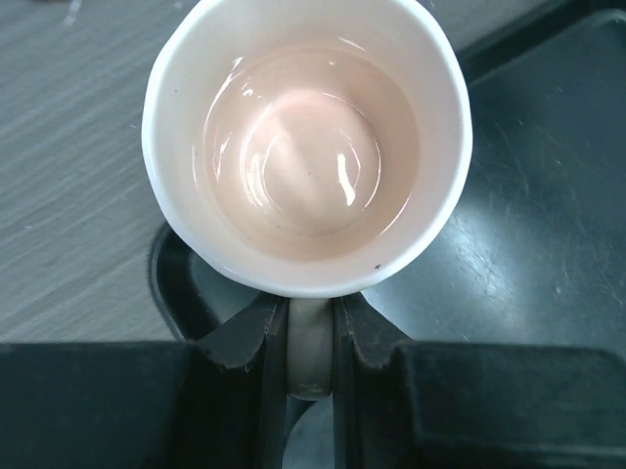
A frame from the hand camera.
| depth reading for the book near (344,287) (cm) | not in this picture |
| the pink cup near (308,147)–point (316,92) distance (cm) | 1.9 |
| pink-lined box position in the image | no pink-lined box in this image |
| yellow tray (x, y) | not visible |
